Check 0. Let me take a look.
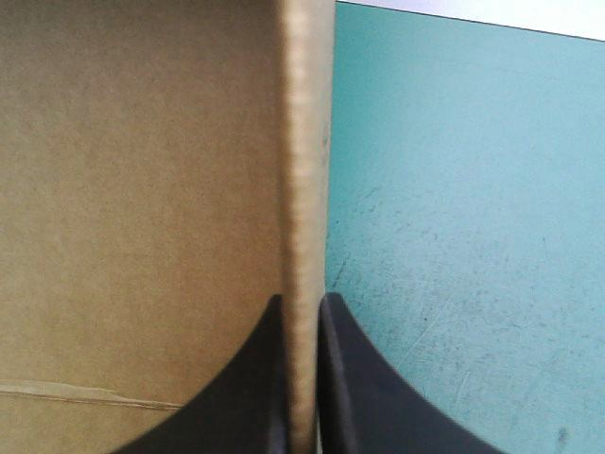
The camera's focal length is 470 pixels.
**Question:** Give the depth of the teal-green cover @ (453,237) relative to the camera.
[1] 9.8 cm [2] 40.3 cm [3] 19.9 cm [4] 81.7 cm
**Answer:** 2

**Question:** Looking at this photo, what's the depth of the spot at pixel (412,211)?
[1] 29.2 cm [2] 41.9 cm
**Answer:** 2

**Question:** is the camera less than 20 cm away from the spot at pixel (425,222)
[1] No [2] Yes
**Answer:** 1

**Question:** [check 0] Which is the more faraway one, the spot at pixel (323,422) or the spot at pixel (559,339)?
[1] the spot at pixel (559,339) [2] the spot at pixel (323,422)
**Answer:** 1

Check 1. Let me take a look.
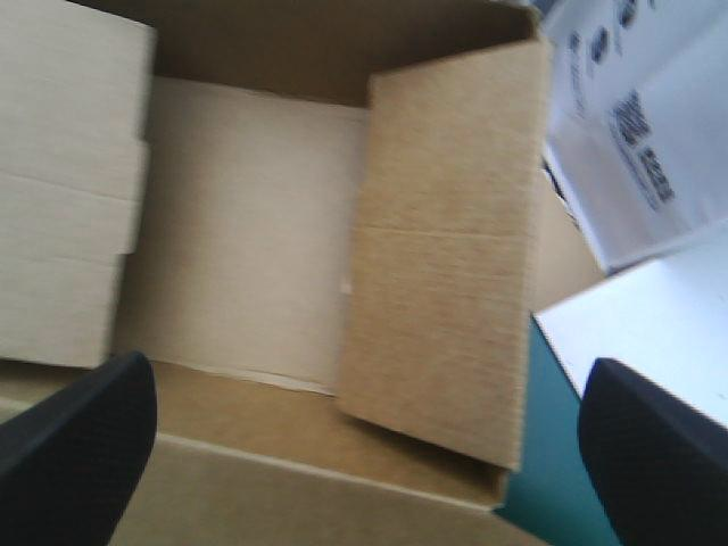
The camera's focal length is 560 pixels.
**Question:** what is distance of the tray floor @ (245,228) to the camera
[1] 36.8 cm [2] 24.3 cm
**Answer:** 1

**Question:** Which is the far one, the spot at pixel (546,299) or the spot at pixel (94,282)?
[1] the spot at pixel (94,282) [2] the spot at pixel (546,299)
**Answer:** 2

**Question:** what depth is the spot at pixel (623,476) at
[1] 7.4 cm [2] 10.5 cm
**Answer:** 2

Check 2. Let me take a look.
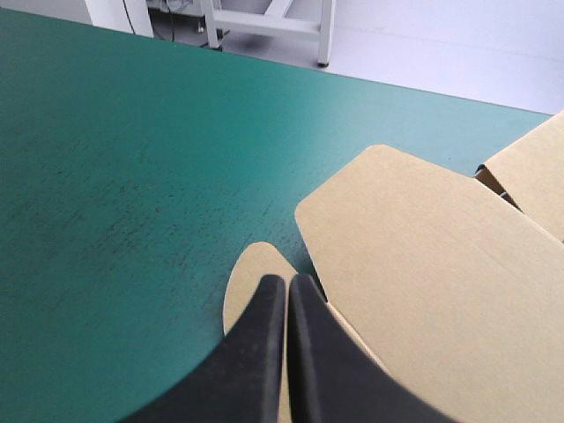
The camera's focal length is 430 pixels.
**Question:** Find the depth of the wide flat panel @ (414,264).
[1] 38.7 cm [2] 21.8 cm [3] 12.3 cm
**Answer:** 1

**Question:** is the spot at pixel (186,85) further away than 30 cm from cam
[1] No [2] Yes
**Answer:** 2

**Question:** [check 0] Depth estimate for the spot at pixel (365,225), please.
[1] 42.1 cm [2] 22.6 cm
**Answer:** 1

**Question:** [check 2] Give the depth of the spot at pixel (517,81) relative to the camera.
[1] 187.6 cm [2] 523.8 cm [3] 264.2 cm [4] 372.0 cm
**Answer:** 1

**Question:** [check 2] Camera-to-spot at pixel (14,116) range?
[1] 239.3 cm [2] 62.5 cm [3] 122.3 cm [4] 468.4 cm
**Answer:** 2

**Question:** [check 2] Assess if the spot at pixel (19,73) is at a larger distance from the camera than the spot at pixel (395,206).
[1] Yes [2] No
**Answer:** 1

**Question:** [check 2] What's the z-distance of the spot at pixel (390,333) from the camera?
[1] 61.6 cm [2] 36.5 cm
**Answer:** 2

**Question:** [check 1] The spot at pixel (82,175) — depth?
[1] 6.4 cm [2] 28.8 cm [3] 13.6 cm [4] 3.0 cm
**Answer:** 2

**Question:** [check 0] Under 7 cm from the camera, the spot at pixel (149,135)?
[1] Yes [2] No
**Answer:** 2

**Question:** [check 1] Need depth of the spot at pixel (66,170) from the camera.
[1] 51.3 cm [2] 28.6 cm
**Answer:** 2

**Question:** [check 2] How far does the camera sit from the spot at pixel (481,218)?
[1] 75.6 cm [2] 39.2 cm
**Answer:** 2

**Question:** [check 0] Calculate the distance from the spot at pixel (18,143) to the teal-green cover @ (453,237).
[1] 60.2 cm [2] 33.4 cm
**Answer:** 2

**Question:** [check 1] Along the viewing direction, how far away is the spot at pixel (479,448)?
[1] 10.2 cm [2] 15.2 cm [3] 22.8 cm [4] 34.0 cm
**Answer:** 3

